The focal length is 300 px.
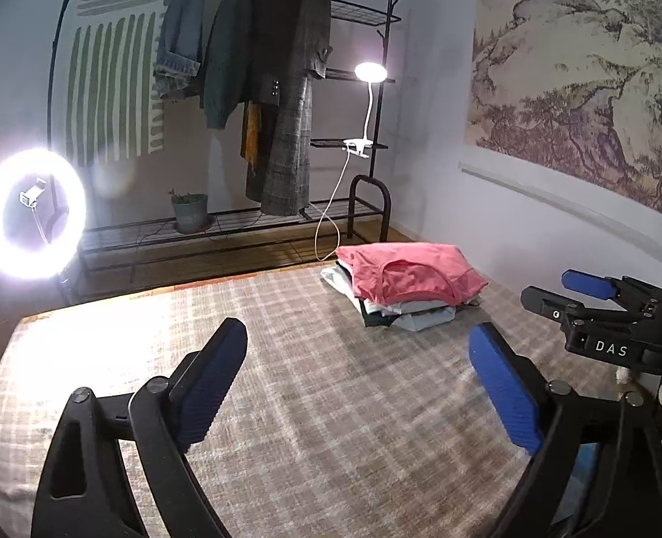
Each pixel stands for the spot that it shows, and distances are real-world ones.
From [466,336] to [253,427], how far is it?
0.40 m

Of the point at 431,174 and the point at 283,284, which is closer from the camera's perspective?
the point at 283,284

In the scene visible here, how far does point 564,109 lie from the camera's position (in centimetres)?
72.6

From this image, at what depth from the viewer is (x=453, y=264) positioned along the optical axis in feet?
1.97

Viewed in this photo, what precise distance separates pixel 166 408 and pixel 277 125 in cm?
96.7

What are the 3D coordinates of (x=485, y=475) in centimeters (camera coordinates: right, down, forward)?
(18.2, 26.4, 27.3)

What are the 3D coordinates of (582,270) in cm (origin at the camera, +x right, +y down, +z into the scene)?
(90.6, 2.9, 81.5)

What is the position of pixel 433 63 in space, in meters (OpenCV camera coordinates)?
(0.532, -1.086, 1.262)

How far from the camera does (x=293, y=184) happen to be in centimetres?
97.4

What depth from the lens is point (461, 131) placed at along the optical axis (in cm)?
122.8

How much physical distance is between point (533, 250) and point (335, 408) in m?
1.04

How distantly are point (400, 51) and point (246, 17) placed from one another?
1.19 metres

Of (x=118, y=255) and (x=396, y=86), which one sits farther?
(x=396, y=86)

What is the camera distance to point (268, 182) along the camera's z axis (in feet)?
3.23

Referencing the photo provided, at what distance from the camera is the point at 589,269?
785mm

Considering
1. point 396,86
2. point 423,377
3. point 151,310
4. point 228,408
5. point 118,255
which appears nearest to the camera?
point 228,408

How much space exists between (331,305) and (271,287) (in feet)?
0.46

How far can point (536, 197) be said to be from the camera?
95.0cm

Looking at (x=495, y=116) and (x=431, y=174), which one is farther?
(x=431, y=174)

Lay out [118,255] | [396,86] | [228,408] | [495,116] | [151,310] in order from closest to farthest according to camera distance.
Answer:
[228,408], [151,310], [495,116], [118,255], [396,86]

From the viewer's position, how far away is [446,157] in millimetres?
1359

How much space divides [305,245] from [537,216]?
1118 mm

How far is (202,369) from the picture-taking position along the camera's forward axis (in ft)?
0.28
